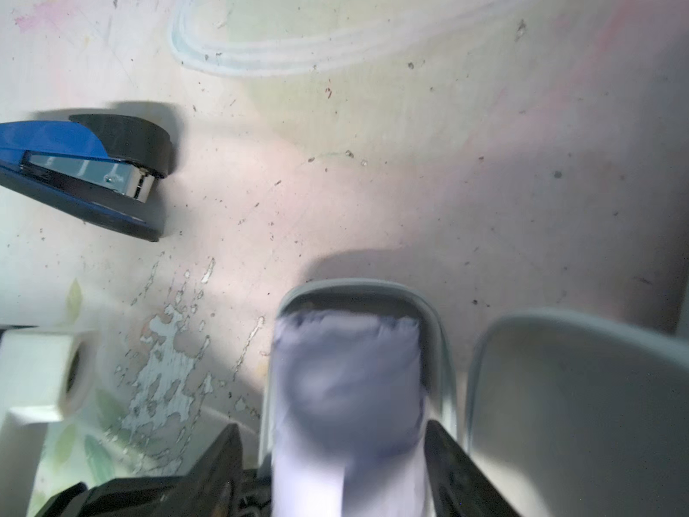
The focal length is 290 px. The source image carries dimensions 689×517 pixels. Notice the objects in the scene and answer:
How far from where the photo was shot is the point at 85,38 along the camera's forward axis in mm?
206

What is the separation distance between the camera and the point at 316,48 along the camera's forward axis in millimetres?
161

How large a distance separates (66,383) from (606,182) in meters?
0.219

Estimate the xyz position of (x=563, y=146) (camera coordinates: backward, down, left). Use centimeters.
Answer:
(-13.2, -4.5, -9.3)

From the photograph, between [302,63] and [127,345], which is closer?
[302,63]

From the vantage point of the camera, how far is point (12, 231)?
8.75 inches

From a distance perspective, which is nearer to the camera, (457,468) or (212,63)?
(457,468)

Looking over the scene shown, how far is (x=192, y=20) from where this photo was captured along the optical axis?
182 millimetres

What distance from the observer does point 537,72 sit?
136 millimetres

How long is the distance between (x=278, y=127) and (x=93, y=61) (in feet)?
0.537

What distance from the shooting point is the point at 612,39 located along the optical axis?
130 mm

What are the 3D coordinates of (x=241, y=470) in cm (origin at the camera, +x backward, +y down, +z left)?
(-9.4, 6.7, 3.5)

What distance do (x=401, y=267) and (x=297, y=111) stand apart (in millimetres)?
99

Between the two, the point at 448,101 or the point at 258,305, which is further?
the point at 258,305

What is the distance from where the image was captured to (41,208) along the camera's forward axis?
0.214 m

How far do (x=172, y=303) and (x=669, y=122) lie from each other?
0.257 metres

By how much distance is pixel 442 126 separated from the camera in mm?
144
